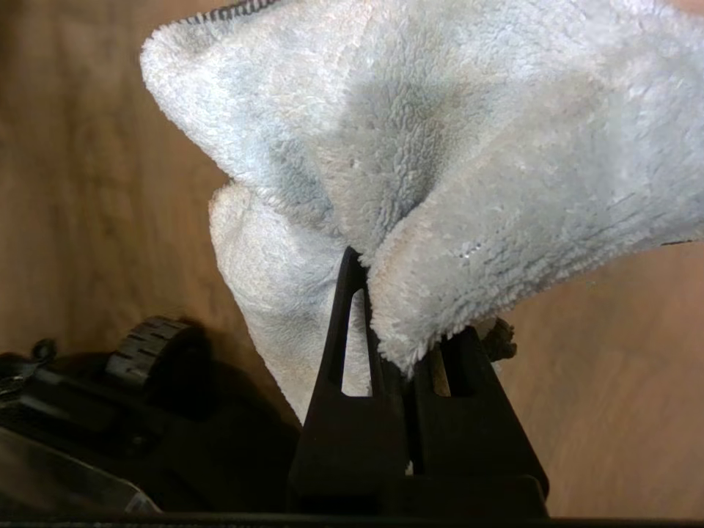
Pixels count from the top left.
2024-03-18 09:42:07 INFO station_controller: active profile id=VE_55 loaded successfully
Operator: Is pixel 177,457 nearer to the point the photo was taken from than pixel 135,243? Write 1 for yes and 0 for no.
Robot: 1
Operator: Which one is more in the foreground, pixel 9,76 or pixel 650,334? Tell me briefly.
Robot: Pixel 650,334, I think.
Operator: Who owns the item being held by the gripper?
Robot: Can't tell from the photo
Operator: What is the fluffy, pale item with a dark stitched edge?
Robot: A cloth or towel
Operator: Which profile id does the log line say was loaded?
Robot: VE_55
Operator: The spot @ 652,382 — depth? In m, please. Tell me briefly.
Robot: Roughly 0.442 m.
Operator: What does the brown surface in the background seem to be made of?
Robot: Wood, or a wood-look material
